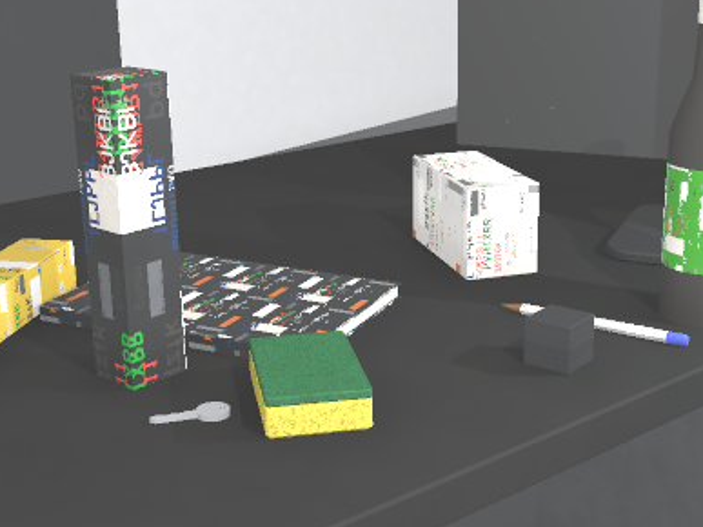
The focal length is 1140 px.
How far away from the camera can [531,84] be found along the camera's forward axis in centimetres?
104.0

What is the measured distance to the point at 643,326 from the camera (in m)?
0.826

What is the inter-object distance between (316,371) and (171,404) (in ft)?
0.317

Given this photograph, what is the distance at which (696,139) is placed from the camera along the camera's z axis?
784 mm

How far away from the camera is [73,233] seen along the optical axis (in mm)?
1085

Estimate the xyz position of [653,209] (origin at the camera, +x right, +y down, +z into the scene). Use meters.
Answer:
(0.289, -0.051, 1.090)

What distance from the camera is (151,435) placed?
67.2 centimetres

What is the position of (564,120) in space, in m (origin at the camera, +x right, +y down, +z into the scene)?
(0.194, -0.130, 1.037)

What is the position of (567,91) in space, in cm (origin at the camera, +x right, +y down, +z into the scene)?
(19.6, -15.6, 102.8)

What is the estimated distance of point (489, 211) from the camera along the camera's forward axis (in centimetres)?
91.8

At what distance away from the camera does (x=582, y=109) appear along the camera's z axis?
102.8 cm

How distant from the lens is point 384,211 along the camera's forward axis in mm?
1140

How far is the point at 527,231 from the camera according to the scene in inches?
36.72
